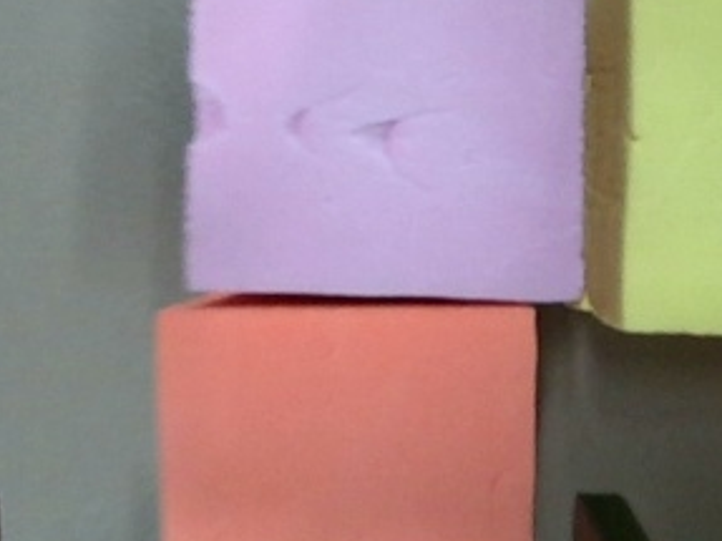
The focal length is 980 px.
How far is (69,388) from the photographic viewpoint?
21.5 centimetres

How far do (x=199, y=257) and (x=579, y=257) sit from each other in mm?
59

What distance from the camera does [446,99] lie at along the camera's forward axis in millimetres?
150

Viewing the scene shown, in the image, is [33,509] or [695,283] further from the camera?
[33,509]

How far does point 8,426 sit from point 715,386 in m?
0.152

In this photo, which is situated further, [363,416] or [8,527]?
[8,527]

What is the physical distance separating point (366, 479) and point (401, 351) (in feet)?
0.067

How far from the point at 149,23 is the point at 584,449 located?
0.131 meters

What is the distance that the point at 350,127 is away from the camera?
0.151 metres

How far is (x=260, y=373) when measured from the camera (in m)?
0.153

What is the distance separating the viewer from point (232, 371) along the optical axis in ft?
0.504

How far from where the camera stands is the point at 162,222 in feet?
0.693

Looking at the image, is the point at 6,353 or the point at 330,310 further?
the point at 6,353

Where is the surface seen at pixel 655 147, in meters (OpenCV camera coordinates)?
(0.045, -0.019, 0.149)

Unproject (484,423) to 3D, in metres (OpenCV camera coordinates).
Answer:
(0.019, 0.023, 0.153)

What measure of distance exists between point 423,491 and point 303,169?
0.174 ft

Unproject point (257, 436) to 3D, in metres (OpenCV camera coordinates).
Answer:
(-0.016, 0.025, 0.154)

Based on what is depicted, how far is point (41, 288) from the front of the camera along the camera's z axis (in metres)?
0.214

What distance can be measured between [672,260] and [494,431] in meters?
0.038

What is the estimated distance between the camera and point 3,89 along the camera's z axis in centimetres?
21.1

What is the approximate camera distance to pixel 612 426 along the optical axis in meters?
0.210
